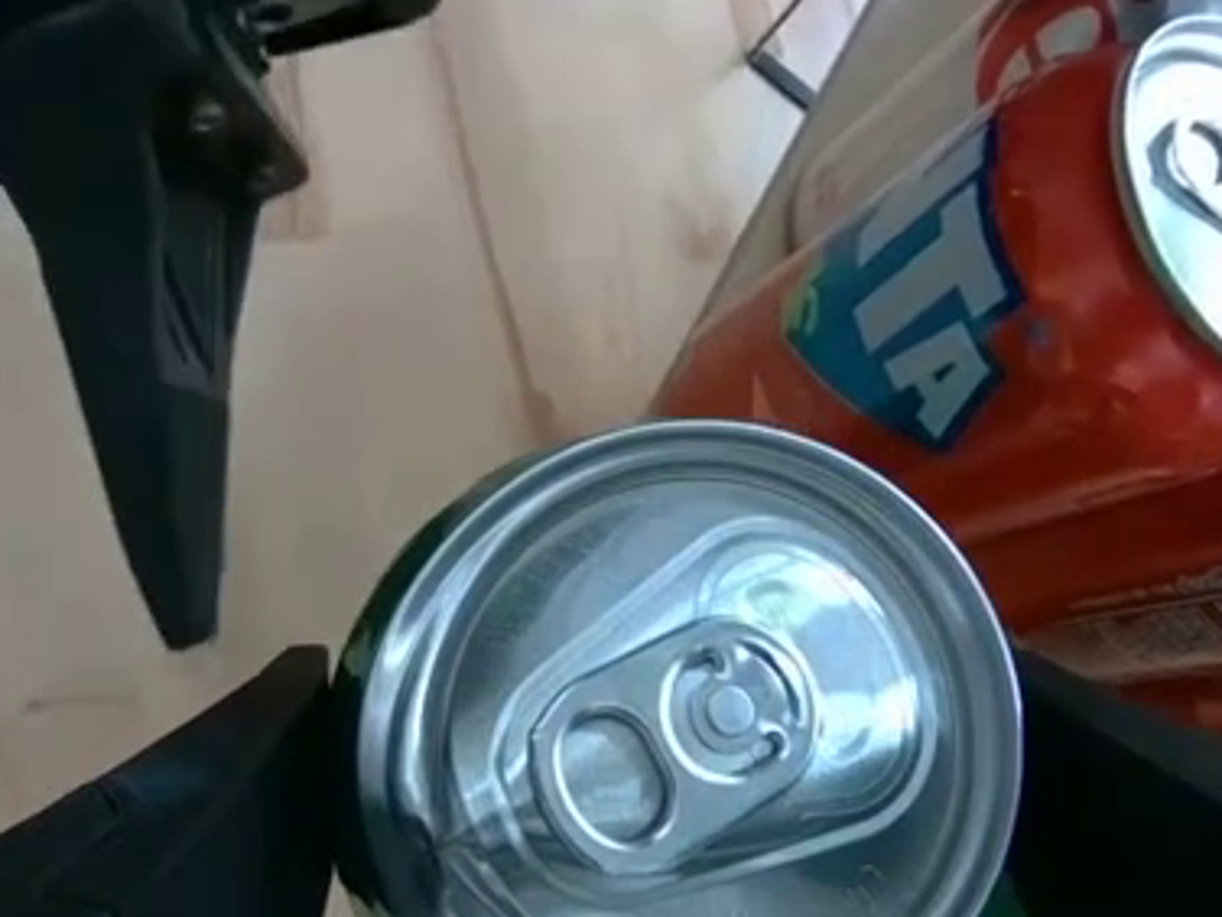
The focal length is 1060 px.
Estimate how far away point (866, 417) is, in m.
0.169
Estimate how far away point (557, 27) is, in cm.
43.2
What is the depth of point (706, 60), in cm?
46.0
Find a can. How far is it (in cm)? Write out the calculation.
Location: (680, 681)
Edge pixels: (360, 766), (1019, 754)
Apparent span = √((1019 - 360)² + (766 - 754)²) = 659 px
Physical span ≈ 5.6 cm
Distance = focal length × physical span / apparent span = 1060 × 5.6 / 659 = 9.0 cm
